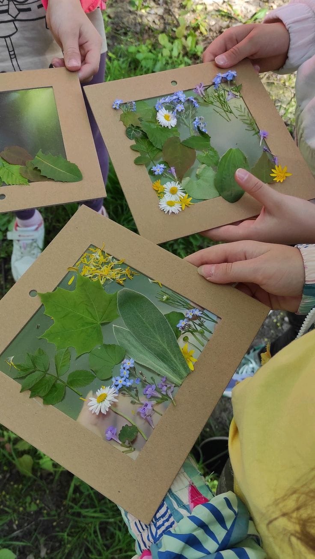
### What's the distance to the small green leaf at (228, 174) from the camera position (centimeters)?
Maybe 58.9 centimeters.

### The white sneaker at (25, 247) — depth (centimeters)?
Close to 85.0 centimeters.

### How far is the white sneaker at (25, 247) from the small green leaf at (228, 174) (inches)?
roughly 15.9 inches

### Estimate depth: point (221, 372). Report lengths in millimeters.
The depth is 515 millimeters.

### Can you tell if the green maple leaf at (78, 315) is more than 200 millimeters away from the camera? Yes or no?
yes

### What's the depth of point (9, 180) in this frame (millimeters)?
That's 566 millimeters.

